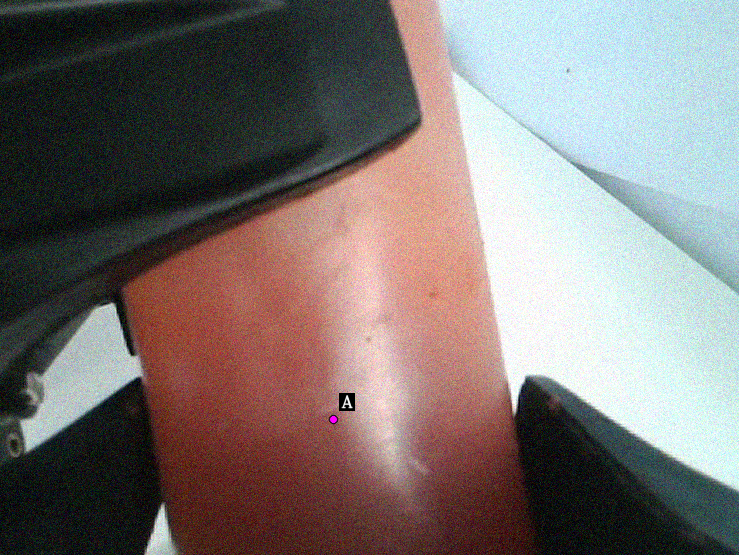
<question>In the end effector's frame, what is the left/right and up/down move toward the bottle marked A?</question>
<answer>left: 0.002m; up: 0.025m</answer>
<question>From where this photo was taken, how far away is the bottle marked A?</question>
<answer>0.086m</answer>
